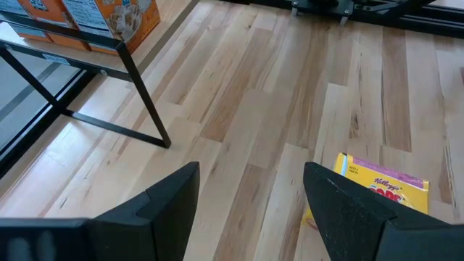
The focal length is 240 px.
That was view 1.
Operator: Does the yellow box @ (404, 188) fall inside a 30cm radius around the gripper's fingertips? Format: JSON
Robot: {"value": true}
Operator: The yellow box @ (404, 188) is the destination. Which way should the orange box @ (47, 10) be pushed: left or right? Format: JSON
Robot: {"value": "right"}
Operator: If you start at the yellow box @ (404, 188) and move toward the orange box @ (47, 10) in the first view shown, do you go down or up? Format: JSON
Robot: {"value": "up"}
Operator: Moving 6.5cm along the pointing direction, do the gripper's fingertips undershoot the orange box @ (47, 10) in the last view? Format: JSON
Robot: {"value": true}
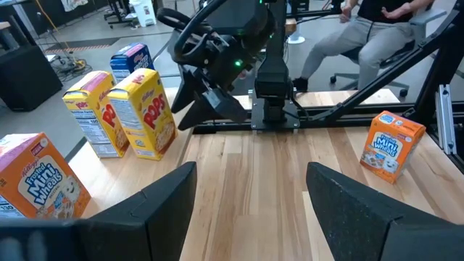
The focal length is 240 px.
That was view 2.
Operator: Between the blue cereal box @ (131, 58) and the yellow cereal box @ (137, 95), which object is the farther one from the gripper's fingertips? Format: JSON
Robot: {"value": "blue cereal box"}
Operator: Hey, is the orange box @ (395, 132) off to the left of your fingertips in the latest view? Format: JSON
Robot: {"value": false}
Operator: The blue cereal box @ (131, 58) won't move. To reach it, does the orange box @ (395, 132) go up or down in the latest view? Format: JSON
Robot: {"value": "up"}
